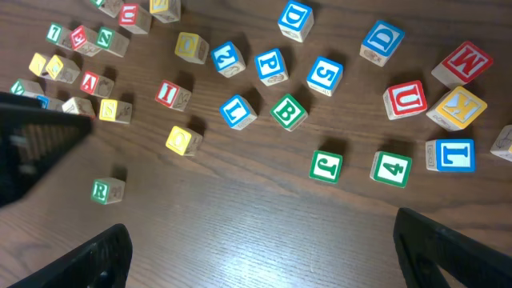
gripper to the yellow block near (x=461, y=107): go left or go right? Tell me briefly.
=> Right for the yellow block near (x=461, y=107).
gripper to the blue-framed cube near (x=326, y=74): go left or go right? Tell me briefly.
=> Right for the blue-framed cube near (x=326, y=74).
gripper to the green-framed cube near (x=328, y=161): go left or go right? Tell me briefly.
=> Right for the green-framed cube near (x=328, y=161).
Going 36 cm along the direction the fingers point: short of the green-framed cube near (x=328, y=161) still? (Y/N)
=> N
Would moving the gripper 7 cm in its pointing direction leave it still before the yellow block near (x=461, y=107)? (Y/N)
=> Y
